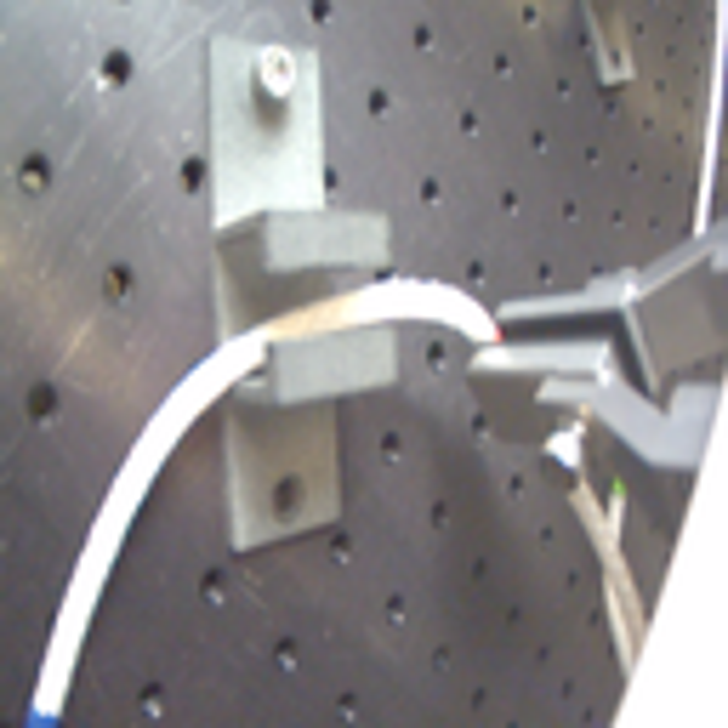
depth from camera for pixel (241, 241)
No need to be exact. 12 cm
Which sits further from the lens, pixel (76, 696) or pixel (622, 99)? pixel (622, 99)
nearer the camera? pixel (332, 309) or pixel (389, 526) pixel (332, 309)
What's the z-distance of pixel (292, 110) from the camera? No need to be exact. 13 cm
